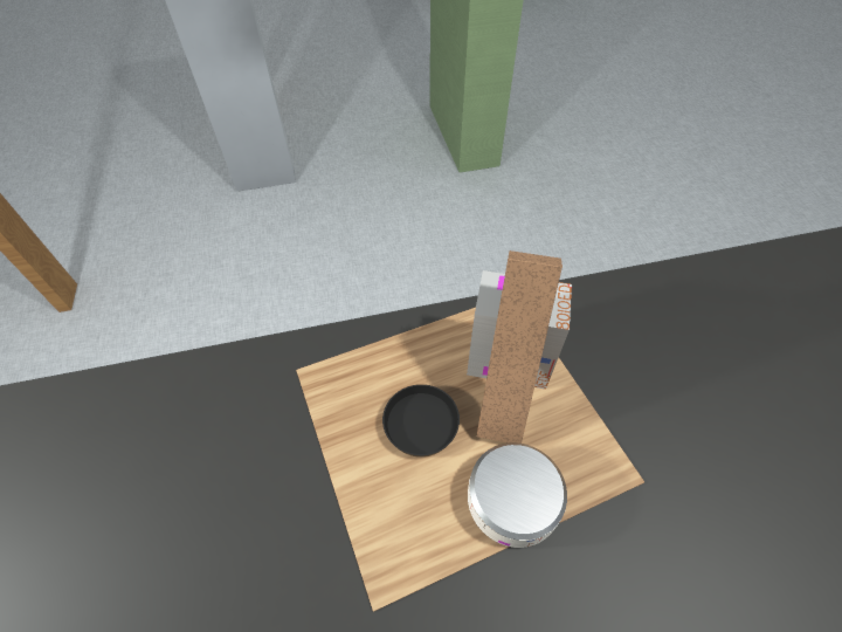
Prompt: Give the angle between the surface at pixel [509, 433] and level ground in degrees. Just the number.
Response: 64

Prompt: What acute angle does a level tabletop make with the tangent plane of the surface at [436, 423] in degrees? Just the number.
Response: 0

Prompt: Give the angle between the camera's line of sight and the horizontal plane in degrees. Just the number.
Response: 53

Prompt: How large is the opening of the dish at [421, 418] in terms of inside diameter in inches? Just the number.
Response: 3

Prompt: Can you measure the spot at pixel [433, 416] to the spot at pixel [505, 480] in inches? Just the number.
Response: 4

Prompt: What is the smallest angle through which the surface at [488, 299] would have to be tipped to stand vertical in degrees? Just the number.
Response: 90

